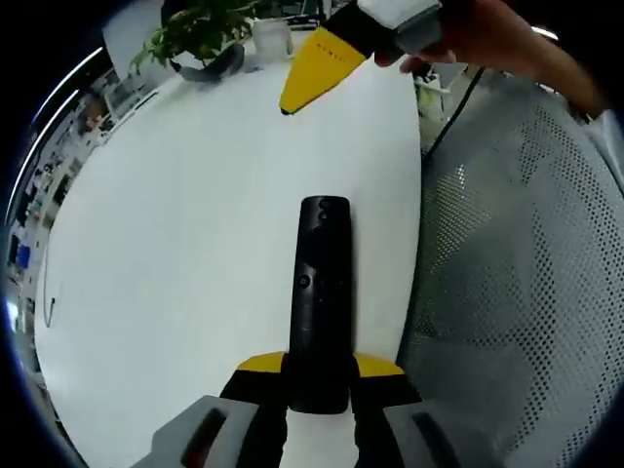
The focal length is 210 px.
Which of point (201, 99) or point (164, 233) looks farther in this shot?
point (201, 99)

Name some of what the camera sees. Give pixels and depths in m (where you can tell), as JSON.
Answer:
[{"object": "grey mesh chair", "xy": [517, 292]}, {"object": "potted plant", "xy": [200, 39]}, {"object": "long black remote control", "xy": [323, 292], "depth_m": 0.109}]

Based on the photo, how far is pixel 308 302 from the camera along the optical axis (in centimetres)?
10.9

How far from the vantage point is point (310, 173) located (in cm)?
18.3

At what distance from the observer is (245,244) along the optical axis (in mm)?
157

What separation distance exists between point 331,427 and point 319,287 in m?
0.098

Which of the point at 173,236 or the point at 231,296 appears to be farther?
the point at 173,236

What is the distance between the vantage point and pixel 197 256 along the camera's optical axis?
154 millimetres

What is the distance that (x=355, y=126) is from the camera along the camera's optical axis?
21.3cm

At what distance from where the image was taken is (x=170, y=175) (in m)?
0.198

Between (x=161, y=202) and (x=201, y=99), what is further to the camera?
(x=201, y=99)

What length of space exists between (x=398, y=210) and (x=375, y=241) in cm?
3.6

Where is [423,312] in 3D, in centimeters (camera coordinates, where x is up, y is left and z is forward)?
(-4.5, -7.2, 13.1)

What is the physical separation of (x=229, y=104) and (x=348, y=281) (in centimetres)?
34.4

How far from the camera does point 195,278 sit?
0.147 meters

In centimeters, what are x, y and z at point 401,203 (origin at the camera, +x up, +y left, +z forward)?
(4.0, -6.6, 16.4)

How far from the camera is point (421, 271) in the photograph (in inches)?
5.68

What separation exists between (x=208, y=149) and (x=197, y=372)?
24.6 centimetres
